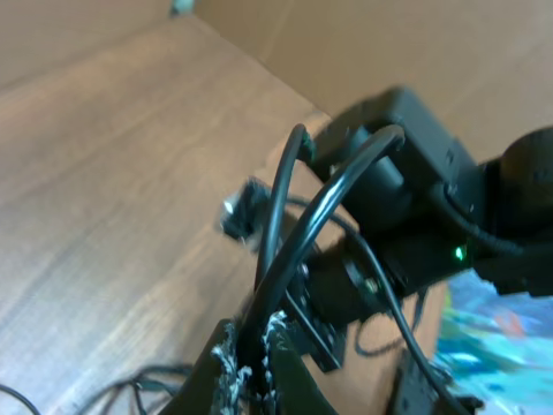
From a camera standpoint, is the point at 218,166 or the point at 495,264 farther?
the point at 218,166

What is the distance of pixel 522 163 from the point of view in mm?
209

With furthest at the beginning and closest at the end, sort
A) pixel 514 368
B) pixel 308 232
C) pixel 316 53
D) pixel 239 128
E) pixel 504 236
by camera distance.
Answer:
pixel 514 368 > pixel 316 53 > pixel 239 128 > pixel 504 236 > pixel 308 232

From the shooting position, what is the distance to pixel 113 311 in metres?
0.456

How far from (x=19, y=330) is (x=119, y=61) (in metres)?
0.504

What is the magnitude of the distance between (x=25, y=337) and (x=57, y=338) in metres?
0.032

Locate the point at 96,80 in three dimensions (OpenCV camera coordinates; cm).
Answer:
(-31.9, -22.5, 64.2)

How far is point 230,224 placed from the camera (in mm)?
266

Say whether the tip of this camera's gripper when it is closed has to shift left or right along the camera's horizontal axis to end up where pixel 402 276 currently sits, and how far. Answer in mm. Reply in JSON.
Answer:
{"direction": "right", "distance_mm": 85}

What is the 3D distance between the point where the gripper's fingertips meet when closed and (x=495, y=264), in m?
0.158

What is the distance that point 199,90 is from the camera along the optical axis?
0.744m

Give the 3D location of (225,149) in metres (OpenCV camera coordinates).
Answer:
(-0.096, -0.107, 0.687)

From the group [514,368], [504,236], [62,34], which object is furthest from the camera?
[514,368]

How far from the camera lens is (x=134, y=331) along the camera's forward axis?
455mm

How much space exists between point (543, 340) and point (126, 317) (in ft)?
3.644

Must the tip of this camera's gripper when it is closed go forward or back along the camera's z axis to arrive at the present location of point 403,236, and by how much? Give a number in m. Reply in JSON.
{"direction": "forward", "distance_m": 0.141}

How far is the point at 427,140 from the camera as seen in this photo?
0.676 ft

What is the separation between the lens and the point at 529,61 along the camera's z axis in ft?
2.142

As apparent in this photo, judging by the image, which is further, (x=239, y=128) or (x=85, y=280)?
(x=239, y=128)

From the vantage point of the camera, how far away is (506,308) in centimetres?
103.4

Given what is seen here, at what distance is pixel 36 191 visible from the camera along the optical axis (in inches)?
19.34

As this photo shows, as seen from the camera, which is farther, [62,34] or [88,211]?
[62,34]

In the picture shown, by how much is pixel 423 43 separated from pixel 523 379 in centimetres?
107.7

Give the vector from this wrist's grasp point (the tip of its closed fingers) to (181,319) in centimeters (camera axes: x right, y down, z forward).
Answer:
(-12.0, 11.4, 39.3)

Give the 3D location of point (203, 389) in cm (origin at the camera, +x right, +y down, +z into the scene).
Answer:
(-1.2, 3.0, 6.0)

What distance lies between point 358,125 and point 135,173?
0.454 m

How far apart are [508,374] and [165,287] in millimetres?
1194
